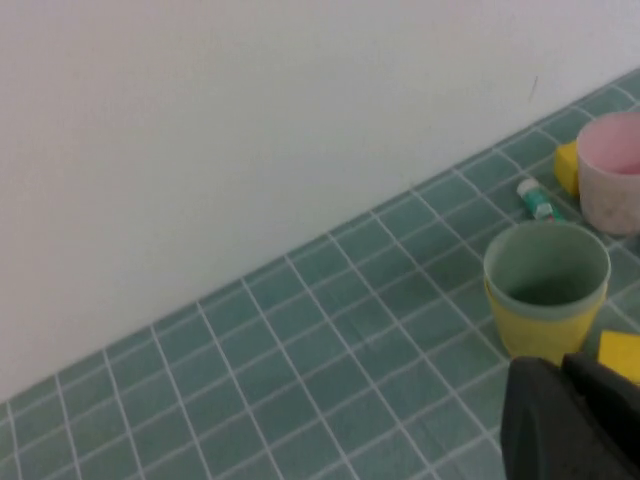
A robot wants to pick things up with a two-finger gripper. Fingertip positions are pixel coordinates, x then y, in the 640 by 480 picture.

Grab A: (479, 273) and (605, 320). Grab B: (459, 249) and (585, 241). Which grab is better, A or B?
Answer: A

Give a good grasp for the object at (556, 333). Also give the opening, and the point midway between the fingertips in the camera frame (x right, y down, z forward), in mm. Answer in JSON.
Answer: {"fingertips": [[478, 283], [615, 291]], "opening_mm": 90, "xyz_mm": [158, 29, 434]}

